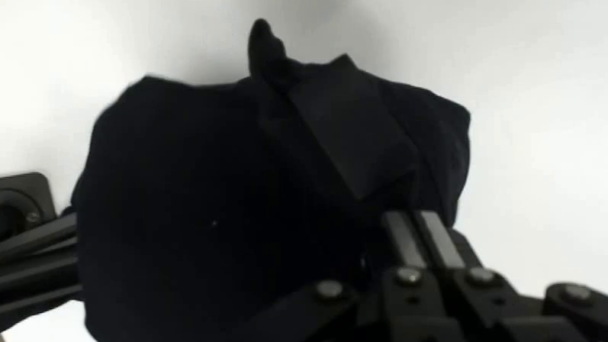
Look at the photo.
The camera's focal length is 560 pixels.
What's the length of the vector from the point at (x=180, y=41) to the point at (x=492, y=71)? I need it in inches. -> 11.3 inches
Give me the depth of the point at (x=464, y=85). I need it in inches. -> 20.6 inches
the point at (x=180, y=41) vs the point at (x=320, y=293), which is further away -> The point at (x=180, y=41)
please estimate depth for the point at (x=40, y=8)
I need it in inches. -> 18.9 inches
Say whether the point at (x=24, y=72) sits closer to the lens than the point at (x=606, y=229) does. Write 1 for yes and 0 for no. -> 1
I want to know how far the point at (x=492, y=71) is from the camera. I need it in inches. -> 20.6 inches
Between the point at (x=606, y=229) and the point at (x=40, y=8), how far is it? I need it in inches. -> 22.6 inches
